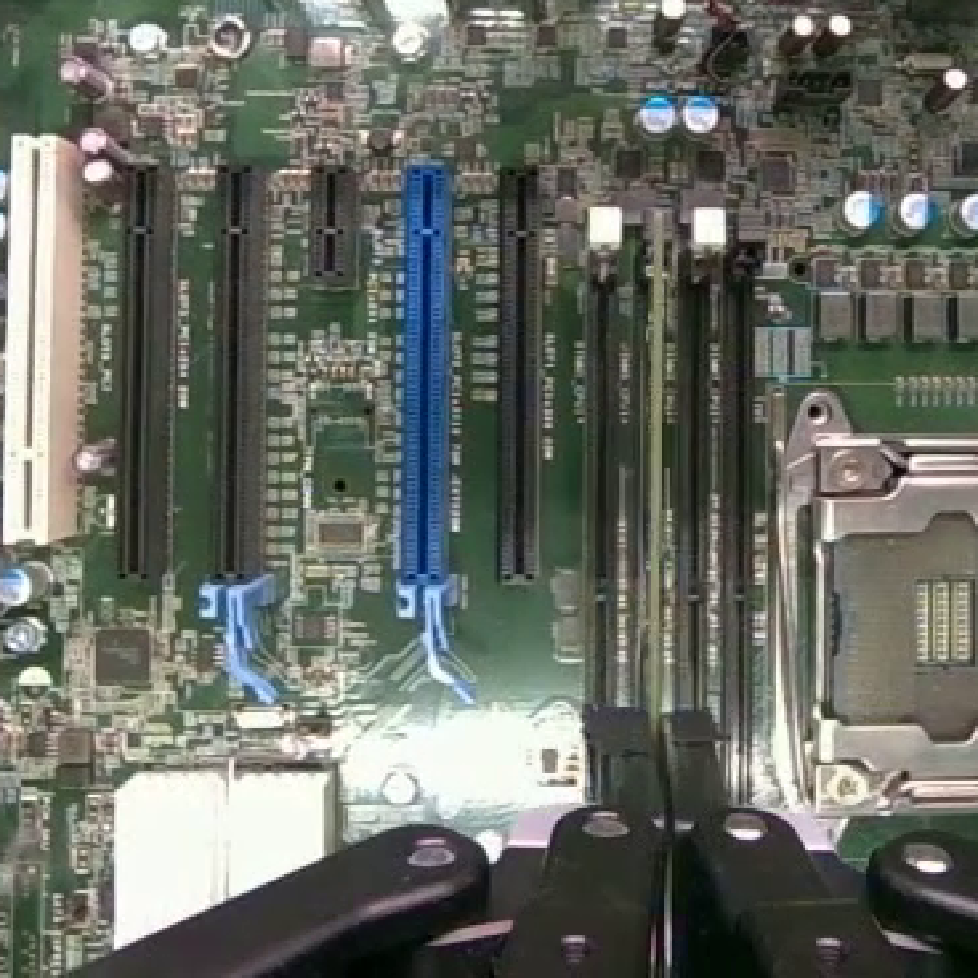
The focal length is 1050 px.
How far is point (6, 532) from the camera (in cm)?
21.6
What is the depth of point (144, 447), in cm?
22.7
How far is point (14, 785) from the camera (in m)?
0.229
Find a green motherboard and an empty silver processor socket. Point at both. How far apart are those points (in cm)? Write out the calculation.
Green motherboard: at (548, 78), depth ≈ 23.9 cm
Empty silver processor socket: at (950, 607), depth ≈ 23.6 cm
Gap in the image plane ≈ 15.0 cm
Depth gap = 23.9 - 23.6 = 0.3 cm
Straight-line distance = √(gap in the image plane² + depth gap²) = √(15.0² + 0.3²) = 15.0 cm
